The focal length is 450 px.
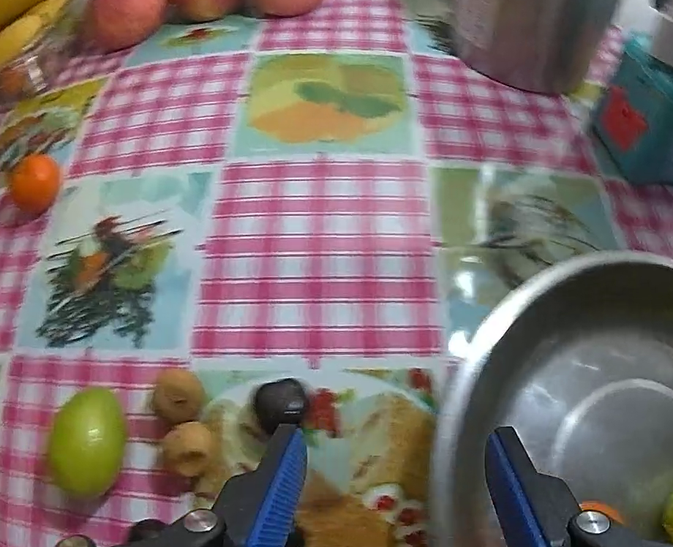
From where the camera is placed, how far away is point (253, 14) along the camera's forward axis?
368 millimetres

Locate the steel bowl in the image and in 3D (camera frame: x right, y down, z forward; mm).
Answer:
(603, 264), at (129, -7, 191)

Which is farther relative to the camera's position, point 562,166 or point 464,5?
point 464,5

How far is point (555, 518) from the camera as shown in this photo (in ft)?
0.225

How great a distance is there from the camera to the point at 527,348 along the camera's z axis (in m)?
0.191

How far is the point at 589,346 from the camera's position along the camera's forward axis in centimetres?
20.4

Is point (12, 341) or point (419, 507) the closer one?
point (419, 507)

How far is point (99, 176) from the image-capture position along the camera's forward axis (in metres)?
0.271

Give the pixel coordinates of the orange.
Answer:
(600, 508)

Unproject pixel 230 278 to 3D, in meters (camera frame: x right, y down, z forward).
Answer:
(-0.055, 0.002, 0.229)

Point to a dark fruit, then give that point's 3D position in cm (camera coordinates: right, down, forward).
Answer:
[280,398], at (-2.4, 5.2, 18.1)

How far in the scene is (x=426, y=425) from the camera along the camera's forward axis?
0.191 metres

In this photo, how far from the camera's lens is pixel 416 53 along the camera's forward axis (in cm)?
32.7

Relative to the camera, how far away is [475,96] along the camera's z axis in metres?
0.298

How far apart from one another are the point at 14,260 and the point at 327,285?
0.213 meters

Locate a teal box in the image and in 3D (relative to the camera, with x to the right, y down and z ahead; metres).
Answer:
(662,123), at (0.196, -0.099, 0.213)

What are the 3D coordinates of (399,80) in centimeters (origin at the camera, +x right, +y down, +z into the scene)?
(4.2, -14.1, 30.4)

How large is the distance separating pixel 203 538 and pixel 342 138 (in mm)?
246

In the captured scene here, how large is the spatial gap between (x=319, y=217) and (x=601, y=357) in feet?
0.558

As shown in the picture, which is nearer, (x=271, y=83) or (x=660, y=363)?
(x=660, y=363)

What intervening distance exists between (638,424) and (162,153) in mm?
326
